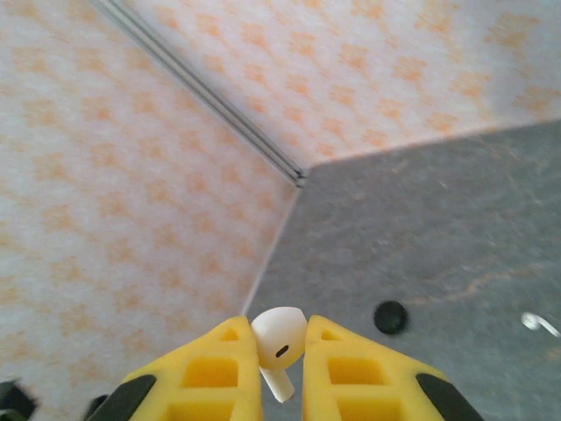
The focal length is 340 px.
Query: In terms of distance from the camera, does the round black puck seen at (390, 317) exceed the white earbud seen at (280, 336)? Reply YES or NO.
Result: YES.
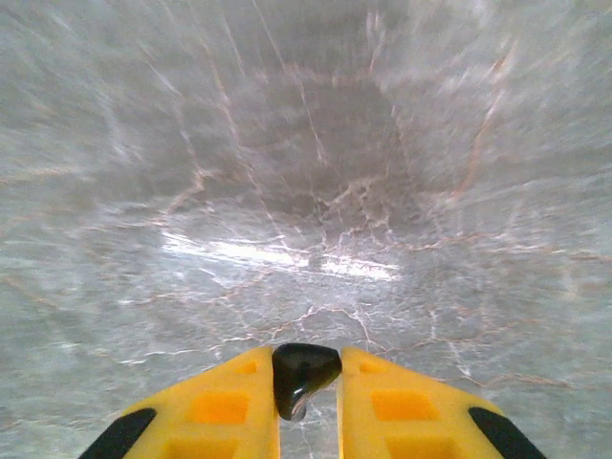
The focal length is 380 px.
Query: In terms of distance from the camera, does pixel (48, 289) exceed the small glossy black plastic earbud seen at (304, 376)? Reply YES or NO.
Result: YES.
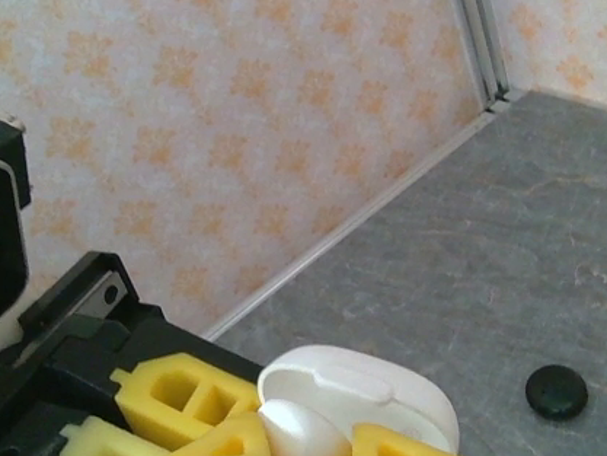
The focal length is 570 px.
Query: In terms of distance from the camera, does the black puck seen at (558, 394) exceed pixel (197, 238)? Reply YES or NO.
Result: NO.
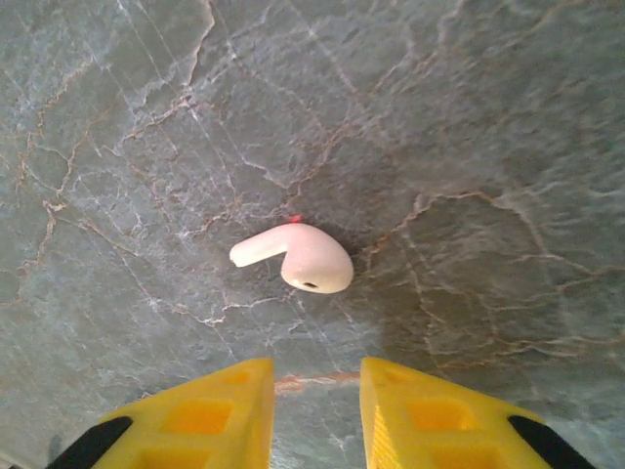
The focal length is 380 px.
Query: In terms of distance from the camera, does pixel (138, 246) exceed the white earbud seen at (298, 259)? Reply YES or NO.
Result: YES.
